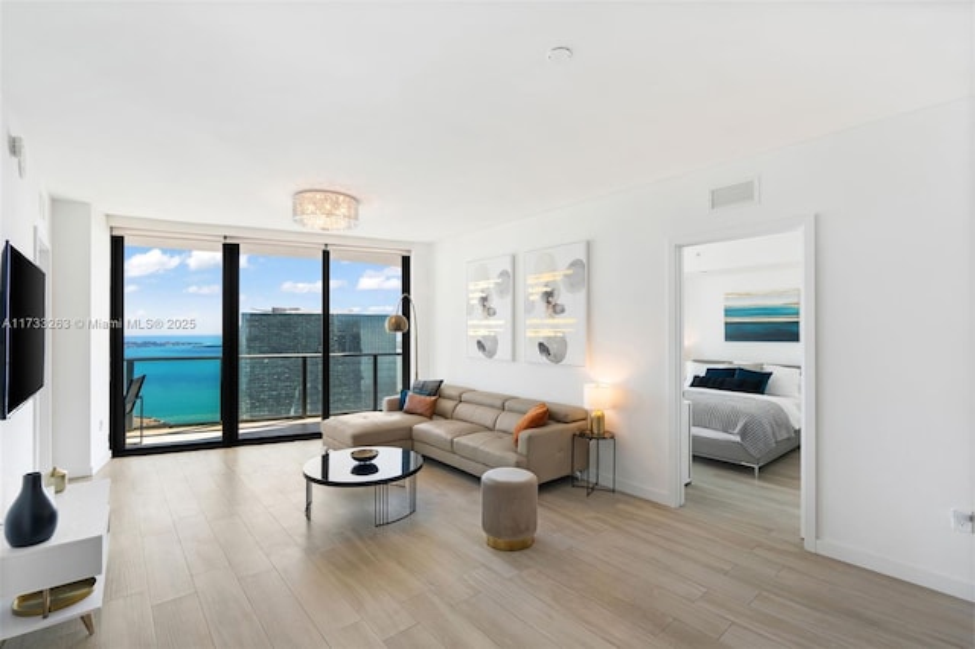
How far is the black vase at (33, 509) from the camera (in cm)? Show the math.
Edges: (30, 472), (30, 547)
Actual size ≈ 33.9 cm
Apparent size = 547 - 472 = 75 px
Focal length ≈ 460 px
Depth = focal length · actual size / apparent size = 460 · 33.9 / 75 = 207.9 cm
